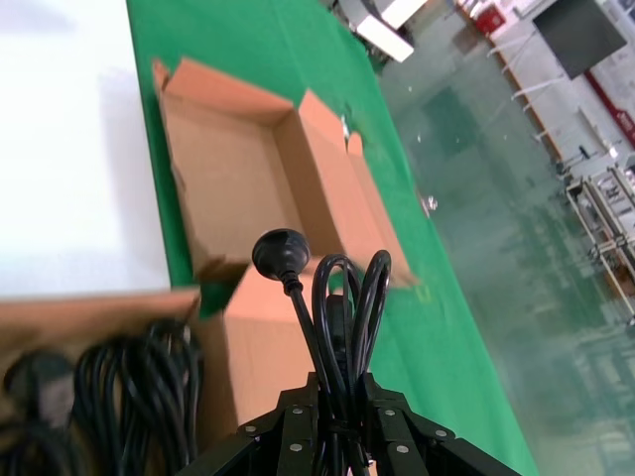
The spot at (x=406, y=129) lies at roughly 3.40 m from the camera.
Looking through the camera, the spot at (x=464, y=263) is about 2.98 m away.
From the viewpoint of this photo, the spot at (x=228, y=79) is 0.46 m away.
Between the spot at (x=515, y=343) and the spot at (x=473, y=123), the one more in the foreground is the spot at (x=515, y=343).
The spot at (x=373, y=20) lies at roughly 2.65 m from the camera.
